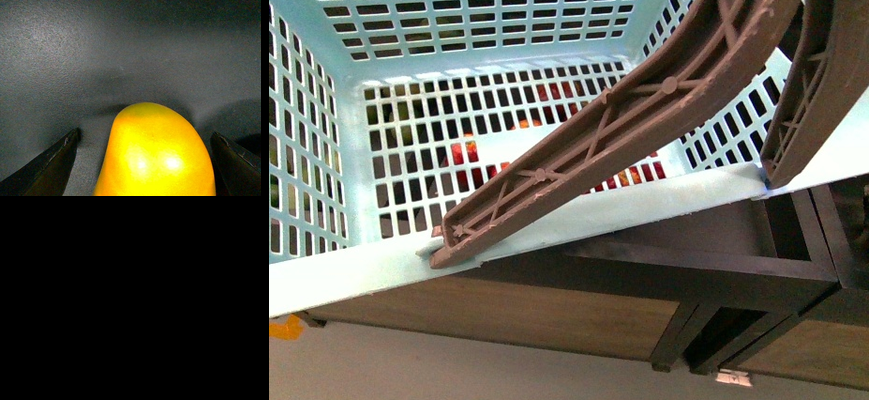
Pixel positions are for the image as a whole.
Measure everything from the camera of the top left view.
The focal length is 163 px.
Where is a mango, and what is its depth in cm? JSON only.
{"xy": [155, 159], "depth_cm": 6.5}
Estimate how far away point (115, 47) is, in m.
0.092
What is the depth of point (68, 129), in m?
0.102
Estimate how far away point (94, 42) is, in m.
0.090
